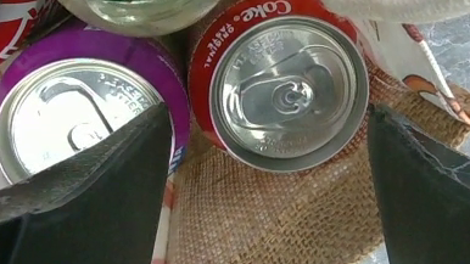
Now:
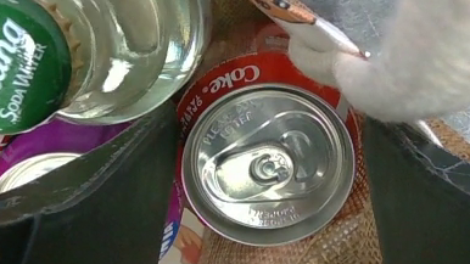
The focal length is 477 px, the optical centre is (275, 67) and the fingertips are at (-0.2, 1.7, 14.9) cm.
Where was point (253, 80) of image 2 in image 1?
[286, 13]
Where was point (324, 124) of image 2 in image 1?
[343, 61]
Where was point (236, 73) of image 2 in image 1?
[269, 6]
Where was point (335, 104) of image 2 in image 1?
[355, 41]
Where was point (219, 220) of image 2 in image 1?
[234, 147]
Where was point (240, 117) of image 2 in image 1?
[271, 46]
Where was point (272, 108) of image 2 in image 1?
[300, 40]
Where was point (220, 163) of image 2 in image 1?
[245, 89]
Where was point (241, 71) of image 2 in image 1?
[273, 4]
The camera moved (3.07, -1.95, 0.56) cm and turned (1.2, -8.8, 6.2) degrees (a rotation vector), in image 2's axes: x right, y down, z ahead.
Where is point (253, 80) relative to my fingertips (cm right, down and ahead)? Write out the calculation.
Same point in image 1: (286, 13)
Lens distortion: small
Without the rotation = (286, 13) rotated by (-1.2, 8.8, -6.2) degrees = (354, 18)
Shift in x = 354 - 253 = 101 px
Pixels from centre = 354 - 275 = 79 px
Depth = (focal length · move right - pixels from centre · move ahead) / shift = (477 · 3.07 - 79 · 0.56) / 101 = (1464.39 - 44.24) / 101 = 1420.15 / 101 = 14.1 cm
Right of the camera = (x - centre x) · depth / focal length = (253 - 275) · 14.1 / 477 = -0.7 cm
Down from the camera = (y - centre y) · depth / focal length = (80 - 67) · 14.1 / 477 = 0.4 cm
From the fingertips = (right, down, depth) - fingertips = (-0.7, 0.4, 14.1) - (-0.2, 1.7, 14.9) = (-0.5, -1.3, -0.8) cm
Would closing now pinch that exact spot? maybe
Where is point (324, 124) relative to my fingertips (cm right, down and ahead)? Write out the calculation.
Same point in image 1: (343, 61)
Lens distortion: small
Without the rotation = (343, 61) rotated by (-1.2, 8.8, -6.2) degrees = (419, 59)
Shift in x = 419 - 324 = 95 px
Pixels from centre = 419 - 275 = 144 px
Depth = (focal length · move right - pixels from centre · move ahead) / shift = (477 · 3.07 - 144 · 0.56) / 95 = (1464.39 - 80.64) / 95 = 1383.75 / 95 = 14.6 cm
Right of the camera = (x - centre x) · depth / focal length = (324 - 275) · 14.6 / 477 = 1.5 cm
Down from the camera = (y - centre y) · depth / focal length = (124 - 67) · 14.6 / 477 = 1.7 cm
From the fingertips = (right, down, depth) - fingertips = (1.5, 1.7, 14.6) - (-0.2, 1.7, 14.9) = (1.7, 0.0, -0.3) cm
Would closing now pinch that exact spot? yes
